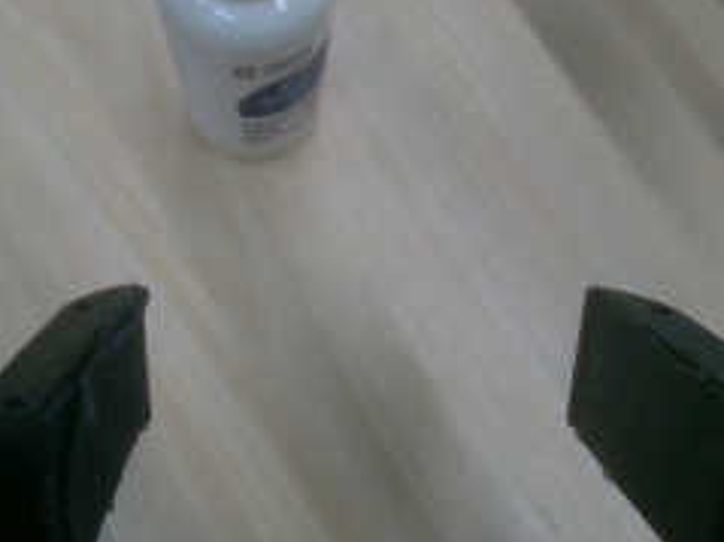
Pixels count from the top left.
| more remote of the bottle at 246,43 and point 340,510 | point 340,510 |
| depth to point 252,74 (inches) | 4 |
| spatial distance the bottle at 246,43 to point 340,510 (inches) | 4 |
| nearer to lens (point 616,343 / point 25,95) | point 616,343 |
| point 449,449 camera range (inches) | 6 |
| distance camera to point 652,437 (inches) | 3 |
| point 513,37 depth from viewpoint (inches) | 7 |
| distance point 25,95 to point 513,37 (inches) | 5 |
